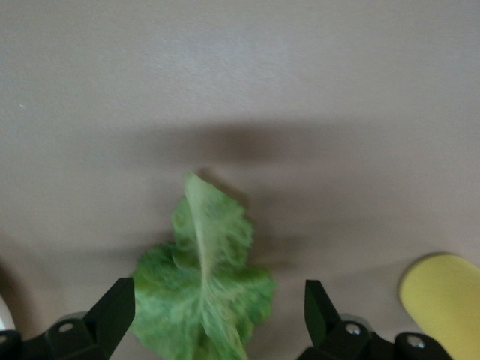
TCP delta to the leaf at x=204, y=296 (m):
left: 0.02 / down: 0.03 / forward: 0.05
